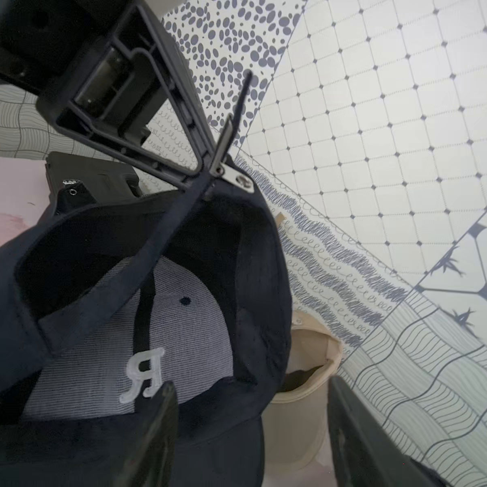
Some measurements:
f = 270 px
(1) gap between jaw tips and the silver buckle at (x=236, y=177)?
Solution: Around 79 mm to the silver buckle at (x=236, y=177).
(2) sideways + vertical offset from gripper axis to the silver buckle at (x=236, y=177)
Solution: You'd move 7 mm left and 57 mm up.
